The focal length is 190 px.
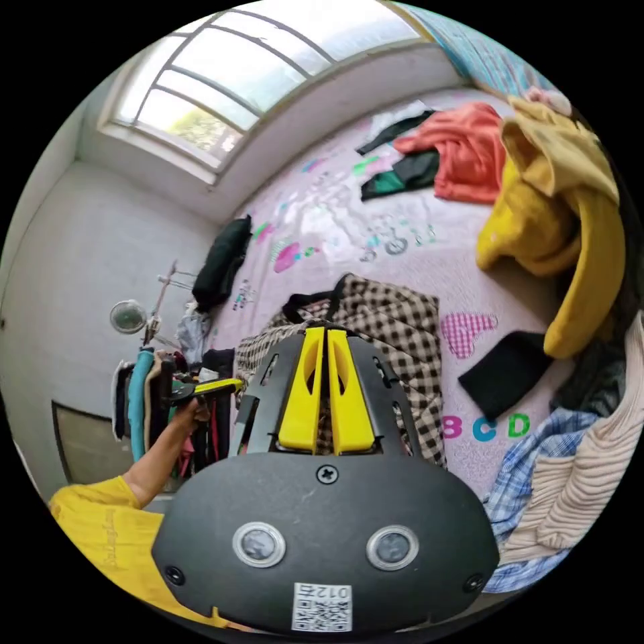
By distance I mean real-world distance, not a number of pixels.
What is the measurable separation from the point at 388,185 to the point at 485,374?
0.579 m

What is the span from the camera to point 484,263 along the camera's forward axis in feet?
0.852

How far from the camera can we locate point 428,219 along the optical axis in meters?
0.377

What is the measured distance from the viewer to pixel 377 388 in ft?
0.253

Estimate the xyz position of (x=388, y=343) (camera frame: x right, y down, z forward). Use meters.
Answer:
(0.113, 0.026, 0.300)

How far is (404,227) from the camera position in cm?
41.7

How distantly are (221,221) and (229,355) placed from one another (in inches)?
83.00

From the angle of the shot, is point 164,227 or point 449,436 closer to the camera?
point 449,436

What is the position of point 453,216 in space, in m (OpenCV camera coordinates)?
(0.317, -0.265, 0.336)

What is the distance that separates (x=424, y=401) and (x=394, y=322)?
0.137 m

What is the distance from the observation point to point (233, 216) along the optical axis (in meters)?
1.831

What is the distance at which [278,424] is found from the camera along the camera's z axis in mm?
64

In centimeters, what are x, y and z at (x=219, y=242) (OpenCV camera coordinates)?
(-65.8, -55.4, 105.2)

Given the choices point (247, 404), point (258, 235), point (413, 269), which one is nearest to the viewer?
point (247, 404)

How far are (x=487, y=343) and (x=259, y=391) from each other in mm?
351

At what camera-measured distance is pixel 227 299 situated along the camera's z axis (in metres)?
0.995

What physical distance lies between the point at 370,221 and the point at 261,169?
5.295 ft

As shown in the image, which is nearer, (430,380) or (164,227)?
(430,380)

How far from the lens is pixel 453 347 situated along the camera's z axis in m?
0.282

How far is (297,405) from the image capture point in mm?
70

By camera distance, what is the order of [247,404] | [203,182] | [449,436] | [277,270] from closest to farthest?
[247,404] < [449,436] < [277,270] < [203,182]

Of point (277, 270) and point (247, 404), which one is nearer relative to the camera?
point (247, 404)

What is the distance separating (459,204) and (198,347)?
1368 mm
